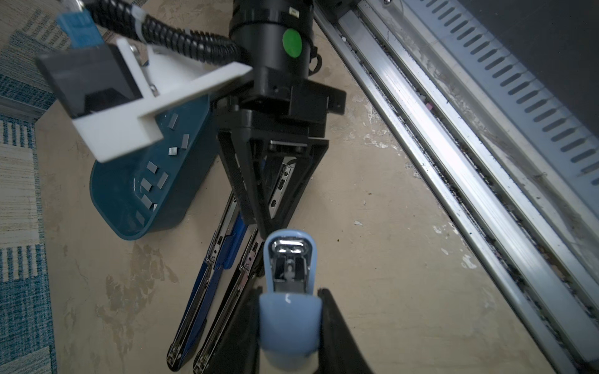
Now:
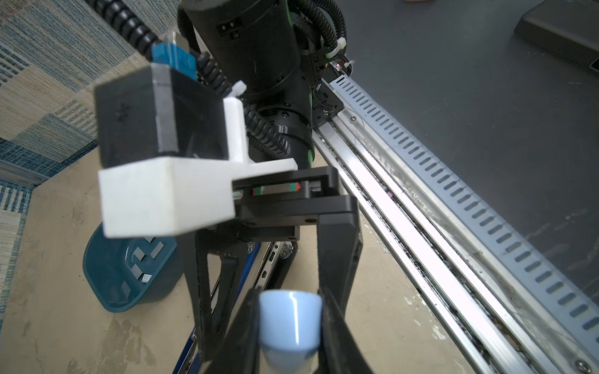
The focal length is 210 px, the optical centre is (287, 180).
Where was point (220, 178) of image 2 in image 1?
moved
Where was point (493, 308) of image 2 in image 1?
[543, 238]
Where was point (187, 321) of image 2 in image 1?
[201, 246]
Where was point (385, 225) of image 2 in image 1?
[418, 145]
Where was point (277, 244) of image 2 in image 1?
[287, 171]
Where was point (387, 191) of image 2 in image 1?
[425, 102]
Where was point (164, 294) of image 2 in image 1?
[176, 222]
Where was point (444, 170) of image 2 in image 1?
[514, 66]
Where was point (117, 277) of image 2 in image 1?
[130, 207]
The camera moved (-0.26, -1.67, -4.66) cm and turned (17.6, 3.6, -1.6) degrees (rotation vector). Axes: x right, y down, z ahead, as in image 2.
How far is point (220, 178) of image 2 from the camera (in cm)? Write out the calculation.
Same point in image 1: it moved, so can't triangulate
Depth by eye ≈ 7.2 cm
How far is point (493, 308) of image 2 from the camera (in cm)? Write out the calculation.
Same point in image 1: (543, 238)
Lens distortion: small, but non-square pixels can throw off triangulation
Depth by eye ≈ 22.8 cm
